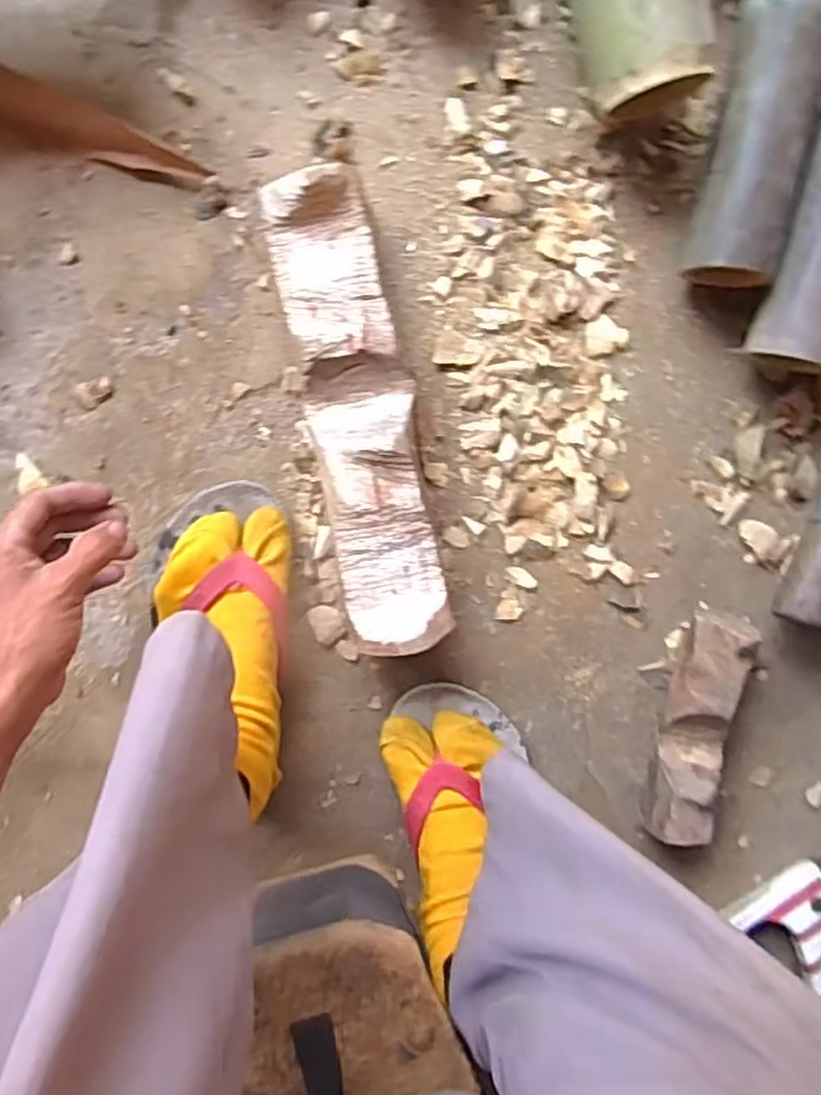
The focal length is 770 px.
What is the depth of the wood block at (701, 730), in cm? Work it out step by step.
Opposite edges: (725, 615), (668, 847)
Physical span ≈ 17.5 cm
Span in the image = √((725 - 668)² + (847 - 615)²) = 239 px
Distance = focal length · physical span / span in the image = 770 · 17.5 / 239 = 56.4 cm
